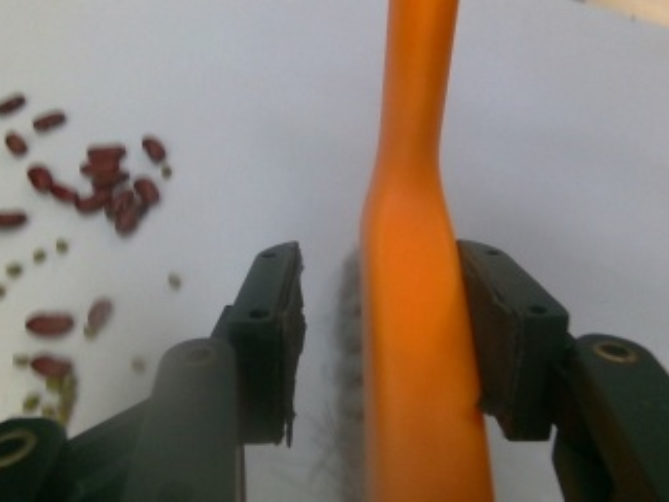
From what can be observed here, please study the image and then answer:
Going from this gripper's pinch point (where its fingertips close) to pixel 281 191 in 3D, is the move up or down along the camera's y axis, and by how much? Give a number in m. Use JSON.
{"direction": "up", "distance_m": 0.031}

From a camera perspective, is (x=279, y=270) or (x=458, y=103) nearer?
(x=279, y=270)

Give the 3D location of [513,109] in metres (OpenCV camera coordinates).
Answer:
(0.081, -0.064, 0.205)

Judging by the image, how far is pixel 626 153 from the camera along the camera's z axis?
19.2cm

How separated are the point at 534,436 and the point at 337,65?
193mm

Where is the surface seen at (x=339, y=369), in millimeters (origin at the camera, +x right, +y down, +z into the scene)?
(2, 41, 159)

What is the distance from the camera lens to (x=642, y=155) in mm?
191

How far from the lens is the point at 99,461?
61mm

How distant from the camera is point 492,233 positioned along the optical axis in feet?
0.59

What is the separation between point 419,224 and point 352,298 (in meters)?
0.08

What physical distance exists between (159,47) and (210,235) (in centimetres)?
11.7

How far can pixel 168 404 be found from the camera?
0.06 m

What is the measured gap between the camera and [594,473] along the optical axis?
0.06m

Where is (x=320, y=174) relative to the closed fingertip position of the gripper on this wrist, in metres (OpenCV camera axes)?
(-0.015, -0.039, 0.082)

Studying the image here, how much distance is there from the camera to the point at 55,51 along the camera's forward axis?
236mm

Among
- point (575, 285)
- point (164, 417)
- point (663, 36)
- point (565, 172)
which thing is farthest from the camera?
point (663, 36)

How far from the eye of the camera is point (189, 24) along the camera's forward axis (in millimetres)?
239

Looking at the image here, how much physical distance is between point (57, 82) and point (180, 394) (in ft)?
0.74

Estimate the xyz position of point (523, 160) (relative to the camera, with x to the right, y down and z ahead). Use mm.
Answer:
(81, -39, 193)

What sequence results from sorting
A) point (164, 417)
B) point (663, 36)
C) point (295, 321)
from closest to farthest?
point (164, 417)
point (295, 321)
point (663, 36)

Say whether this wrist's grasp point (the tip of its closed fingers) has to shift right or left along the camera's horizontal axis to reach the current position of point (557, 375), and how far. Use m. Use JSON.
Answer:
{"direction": "right", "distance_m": 0.025}

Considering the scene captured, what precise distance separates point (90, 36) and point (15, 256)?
0.422 ft

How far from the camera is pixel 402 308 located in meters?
0.08

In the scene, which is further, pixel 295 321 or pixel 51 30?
pixel 51 30

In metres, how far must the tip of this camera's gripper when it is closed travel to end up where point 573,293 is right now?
0.10

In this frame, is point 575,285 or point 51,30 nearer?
point 575,285

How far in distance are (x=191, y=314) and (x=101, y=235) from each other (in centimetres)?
5.5
